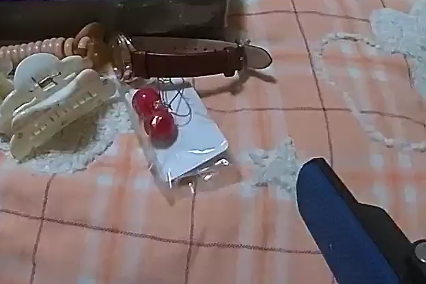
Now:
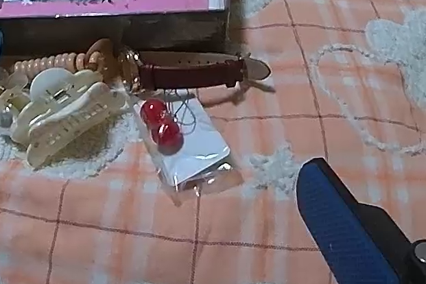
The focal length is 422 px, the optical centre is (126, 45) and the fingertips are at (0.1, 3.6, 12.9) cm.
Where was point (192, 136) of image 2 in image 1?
[188, 128]
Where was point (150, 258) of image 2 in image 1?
[141, 261]
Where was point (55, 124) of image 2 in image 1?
[40, 113]
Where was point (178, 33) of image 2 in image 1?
[174, 18]
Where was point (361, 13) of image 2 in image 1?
[366, 1]
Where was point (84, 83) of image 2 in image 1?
[72, 70]
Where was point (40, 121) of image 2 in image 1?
[24, 110]
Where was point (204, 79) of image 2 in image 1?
[200, 67]
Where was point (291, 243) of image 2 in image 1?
[291, 246]
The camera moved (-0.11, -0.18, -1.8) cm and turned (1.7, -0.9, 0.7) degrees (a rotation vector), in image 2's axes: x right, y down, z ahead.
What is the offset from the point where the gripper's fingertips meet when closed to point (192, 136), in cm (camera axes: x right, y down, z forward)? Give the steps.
Match in image 1: (188, 128)
Lens distortion: small
Corrected for the turn = (188, 128) rotated by (-1.7, 0.9, -0.7) degrees = (196, 140)
Disparity in x = 196 - 192 = 4 px, too small to triangulate
Depth by eye ≈ 24.3 cm
Right of the camera = (x - centre x) · depth / focal length = (192 - 126) · 24.3 / 422 = 3.8 cm
Down from the camera = (y - centre y) · depth / focal length = (136 - 45) · 24.3 / 422 = 5.2 cm
From the fingertips = (right, down, depth) - fingertips = (3.8, 5.2, 24.3) - (0.1, 3.6, 12.9) = (3.7, 1.6, 11.4) cm
Between the fingers? no
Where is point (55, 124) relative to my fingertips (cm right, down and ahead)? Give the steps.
Match in image 1: (40, 113)
Lens distortion: small
Corrected for the turn = (40, 113) rotated by (-1.7, 0.9, -0.7) degrees = (47, 127)
Disparity in x = 47 - 55 = -8 px, too small to triangulate
Depth by eye ≈ 24.8 cm
Right of the camera = (x - centre x) · depth / focal length = (55 - 126) · 24.8 / 422 = -4.2 cm
Down from the camera = (y - centre y) · depth / focal length = (124 - 45) · 24.8 / 422 = 4.6 cm
From the fingertips = (right, down, depth) - fingertips = (-4.2, 4.6, 24.8) - (0.1, 3.6, 12.9) = (-4.3, 1.0, 11.9) cm
Between the fingers? no
